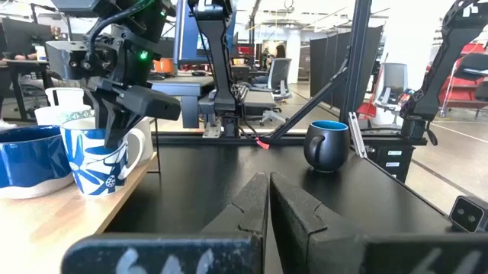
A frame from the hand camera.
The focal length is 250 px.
If the gripper moved right, as seen from its wrist camera, would that carry it toward the dark blue mug located at 36,174?
[A] yes
[B] no
[B]
Which side of the dark blue mug located at 36,174 do I nudge, left or right, so it ends up farther from the middle of the image?
[A] left
[B] right
[B]
